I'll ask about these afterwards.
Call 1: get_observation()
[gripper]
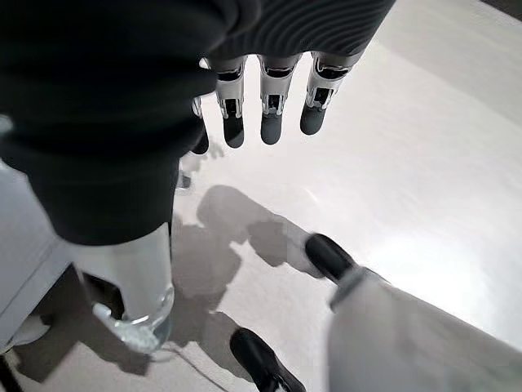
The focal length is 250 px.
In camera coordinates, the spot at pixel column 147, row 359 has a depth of 27 inches.
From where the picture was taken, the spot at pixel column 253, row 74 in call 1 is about 28 inches away.
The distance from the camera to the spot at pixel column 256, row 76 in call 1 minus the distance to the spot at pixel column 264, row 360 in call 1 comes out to 6 inches.
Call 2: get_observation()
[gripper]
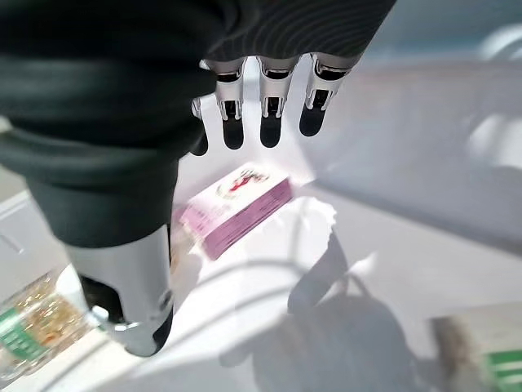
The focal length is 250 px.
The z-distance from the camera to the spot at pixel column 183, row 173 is 11 inches.
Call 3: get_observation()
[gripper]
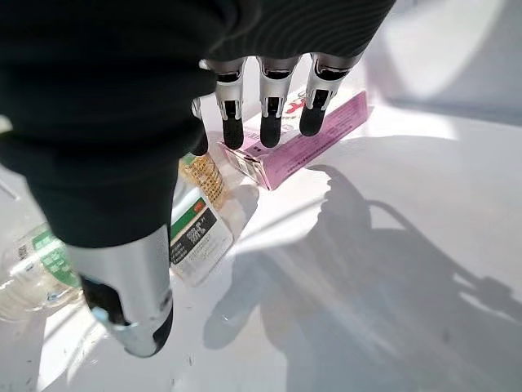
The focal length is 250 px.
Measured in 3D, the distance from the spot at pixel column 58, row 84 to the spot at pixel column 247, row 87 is 9 inches.
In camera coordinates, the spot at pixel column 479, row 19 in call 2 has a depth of 4 inches.
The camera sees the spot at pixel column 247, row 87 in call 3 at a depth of 9 inches.
